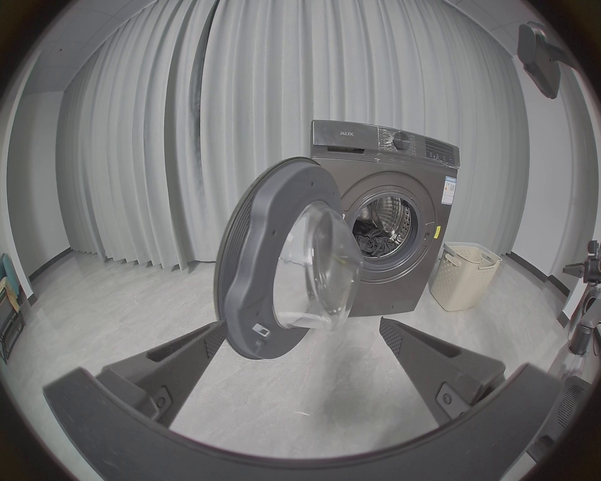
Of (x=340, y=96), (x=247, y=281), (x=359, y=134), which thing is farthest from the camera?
(x=340, y=96)

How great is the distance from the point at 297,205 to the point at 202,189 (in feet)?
3.393

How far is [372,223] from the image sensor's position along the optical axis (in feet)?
2.823

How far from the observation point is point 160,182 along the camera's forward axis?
0.821 meters

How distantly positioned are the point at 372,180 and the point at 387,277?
1.385 ft

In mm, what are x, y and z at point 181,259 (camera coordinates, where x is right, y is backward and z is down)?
(-841, -1000, 135)

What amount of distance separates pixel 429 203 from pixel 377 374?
0.702m

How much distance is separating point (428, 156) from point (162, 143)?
4.484ft

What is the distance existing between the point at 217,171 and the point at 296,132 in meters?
0.574

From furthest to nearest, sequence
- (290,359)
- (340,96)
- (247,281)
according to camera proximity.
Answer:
(340,96) → (290,359) → (247,281)

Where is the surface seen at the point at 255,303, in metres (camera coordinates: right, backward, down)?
(-0.062, -0.217, 0.089)

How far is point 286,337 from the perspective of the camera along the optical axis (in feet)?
1.034

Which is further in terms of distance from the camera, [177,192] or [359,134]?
[177,192]

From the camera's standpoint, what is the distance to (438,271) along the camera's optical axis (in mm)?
819

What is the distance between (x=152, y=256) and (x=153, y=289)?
0.921ft

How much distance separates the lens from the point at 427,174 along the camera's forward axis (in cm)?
47.4

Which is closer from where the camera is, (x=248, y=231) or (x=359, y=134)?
(x=248, y=231)

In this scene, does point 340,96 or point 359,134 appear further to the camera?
point 340,96

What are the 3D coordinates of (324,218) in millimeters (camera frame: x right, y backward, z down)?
(48, -306, -41)

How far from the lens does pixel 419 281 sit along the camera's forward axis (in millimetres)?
661

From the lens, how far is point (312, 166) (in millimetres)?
279

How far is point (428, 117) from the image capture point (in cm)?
76.2

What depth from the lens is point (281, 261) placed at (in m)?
0.250
